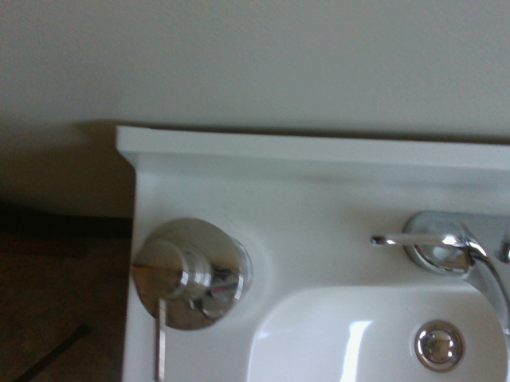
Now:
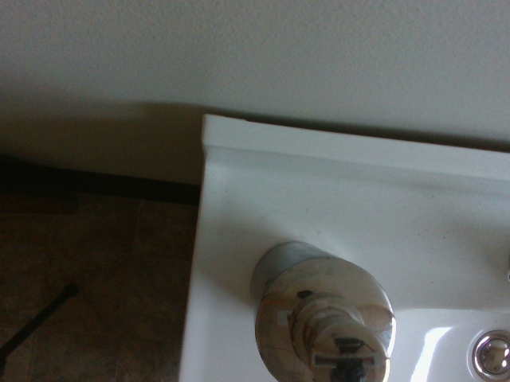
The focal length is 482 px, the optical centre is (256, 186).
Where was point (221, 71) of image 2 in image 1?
[110, 88]
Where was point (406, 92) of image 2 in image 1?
[250, 94]
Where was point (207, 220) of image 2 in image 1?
[140, 220]
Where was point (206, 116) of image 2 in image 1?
[118, 127]
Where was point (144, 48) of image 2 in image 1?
[46, 75]
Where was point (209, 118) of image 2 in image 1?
[120, 128]
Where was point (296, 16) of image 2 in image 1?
[124, 38]
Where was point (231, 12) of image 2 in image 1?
[82, 39]
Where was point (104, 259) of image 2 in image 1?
[113, 299]
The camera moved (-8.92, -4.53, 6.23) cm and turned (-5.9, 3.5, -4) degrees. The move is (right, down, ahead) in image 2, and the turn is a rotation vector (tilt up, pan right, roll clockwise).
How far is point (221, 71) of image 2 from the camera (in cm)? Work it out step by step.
Same point in image 1: (110, 88)
Lens distortion: small
Corrected for the turn = (110, 88) rotated by (5.9, -3.5, 4) degrees = (82, 21)
Disparity in x = 82 − 221 = -139 px
Pixels from centre = 82 − 256 = -174 px
Depth = (focal length × move right − pixels from centre × move ahead) ÷ disparity = (482 × (-8.92) − (-174) × 6.23) ÷ (-139) = (-4299.44 − (-1084.02)) ÷ (-139) = -3215.42 ÷ (-139) = 23.1 cm
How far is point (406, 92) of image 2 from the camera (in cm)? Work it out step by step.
Same point in image 1: (250, 94)
Lens distortion: small
Corrected for the turn = (250, 94) rotated by (5.9, -3.5, 4) degrees = (228, 40)
Disparity in x = 228 − 406 = -178 px
Pixels from centre = 228 − 256 = -28 px
Depth = (focal length × move right − pixels from centre × move ahead) ÷ disparity = (482 × (-8.92) − (-28) × 6.23) ÷ (-178) = (-4299.44 − (-174.44)) ÷ (-178) = -4125 ÷ (-178) = 23.2 cm
